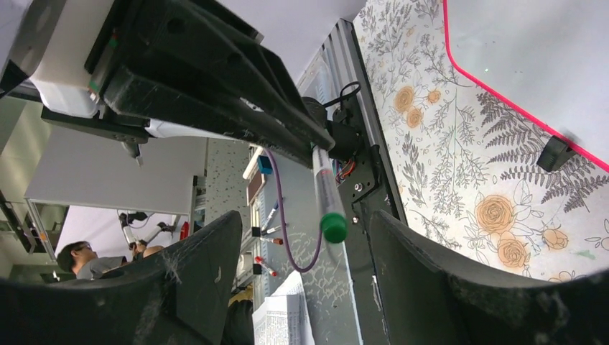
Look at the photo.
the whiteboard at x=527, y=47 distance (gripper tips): 24.2 centimeters.
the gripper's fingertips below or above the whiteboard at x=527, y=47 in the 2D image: Below.
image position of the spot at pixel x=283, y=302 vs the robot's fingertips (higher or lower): Lower.
